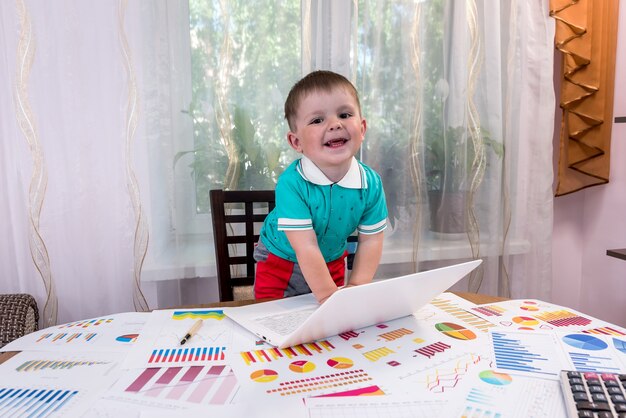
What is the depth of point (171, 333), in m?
0.814
